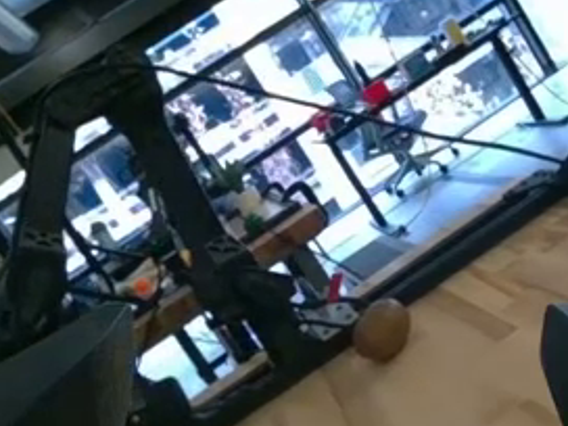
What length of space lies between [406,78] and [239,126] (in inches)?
42.06

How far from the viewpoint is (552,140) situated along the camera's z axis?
394.6 cm

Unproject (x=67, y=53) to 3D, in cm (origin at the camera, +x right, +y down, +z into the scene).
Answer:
(-131.6, -97.4, 416.3)

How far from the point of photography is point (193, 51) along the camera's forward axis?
4.228 metres

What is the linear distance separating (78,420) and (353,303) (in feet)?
2.381

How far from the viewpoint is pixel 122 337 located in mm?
99

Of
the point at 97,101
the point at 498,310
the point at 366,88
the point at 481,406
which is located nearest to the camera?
the point at 481,406

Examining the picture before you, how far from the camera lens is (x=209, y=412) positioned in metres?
0.753

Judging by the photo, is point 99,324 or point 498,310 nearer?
point 99,324

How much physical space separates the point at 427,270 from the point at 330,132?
11.116 feet

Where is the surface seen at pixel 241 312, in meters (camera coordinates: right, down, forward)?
(-0.047, 0.109, 0.752)

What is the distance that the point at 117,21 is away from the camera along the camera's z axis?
417.4 cm

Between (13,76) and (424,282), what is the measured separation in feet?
12.890

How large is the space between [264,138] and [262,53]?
1.749 ft

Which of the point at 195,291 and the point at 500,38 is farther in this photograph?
the point at 500,38

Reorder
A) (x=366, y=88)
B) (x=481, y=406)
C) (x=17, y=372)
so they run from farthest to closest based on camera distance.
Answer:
(x=366, y=88) > (x=481, y=406) > (x=17, y=372)

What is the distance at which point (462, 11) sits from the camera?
426.0 cm

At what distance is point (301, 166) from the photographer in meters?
4.197

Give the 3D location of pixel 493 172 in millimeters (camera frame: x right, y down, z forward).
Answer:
(1202, -234, 3880)

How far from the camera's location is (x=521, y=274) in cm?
66.2

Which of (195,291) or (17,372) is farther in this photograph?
(195,291)

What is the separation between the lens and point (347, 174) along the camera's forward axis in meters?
4.155

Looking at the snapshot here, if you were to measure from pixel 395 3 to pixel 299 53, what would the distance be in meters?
0.678
